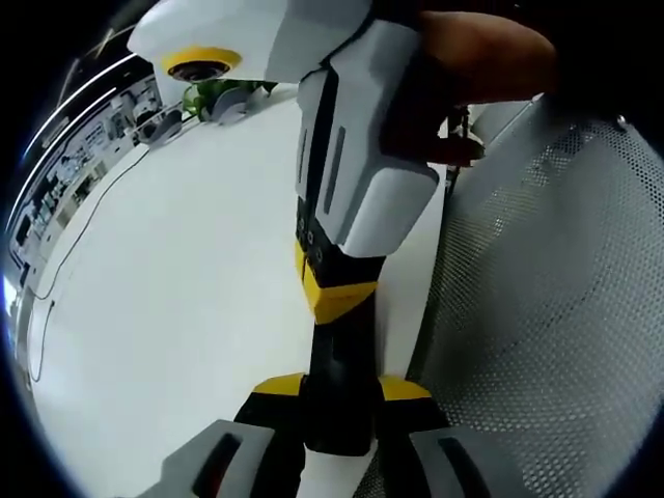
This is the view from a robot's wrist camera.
3D dist the spot at pixel x=332, y=336 to the spot at pixel x=415, y=242	10.8 cm
3D dist the spot at pixel x=187, y=139 to the spot at pixel x=431, y=340	62.5 cm
3D dist the spot at pixel x=273, y=368 to the spot at pixel x=175, y=222	20.9 cm
the spot at pixel x=415, y=242 distance to camera	17.8 cm
the spot at pixel x=332, y=336 depth (from camera)	11.8 cm
front-most of the spot at pixel x=175, y=222, the spot at pixel x=431, y=340	The spot at pixel x=431, y=340
lens-to-spot at pixel x=273, y=368 distance	12.4 cm
